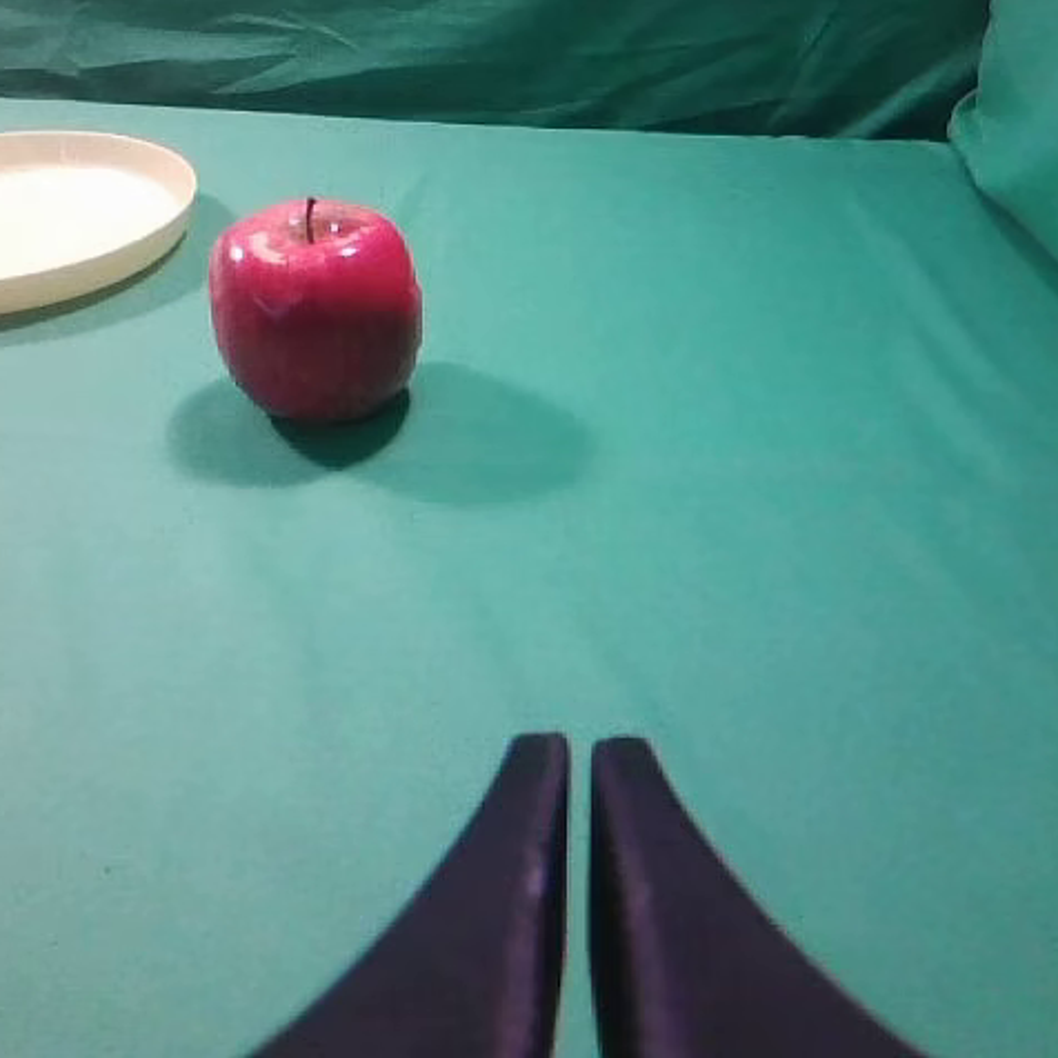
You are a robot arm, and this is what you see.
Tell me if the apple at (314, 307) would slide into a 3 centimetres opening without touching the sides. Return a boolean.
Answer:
False
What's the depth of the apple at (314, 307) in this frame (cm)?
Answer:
37.0 centimetres.
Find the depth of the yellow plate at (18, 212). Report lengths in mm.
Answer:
Somewhere near 555 millimetres.
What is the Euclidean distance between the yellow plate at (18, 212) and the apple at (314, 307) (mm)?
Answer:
277 millimetres
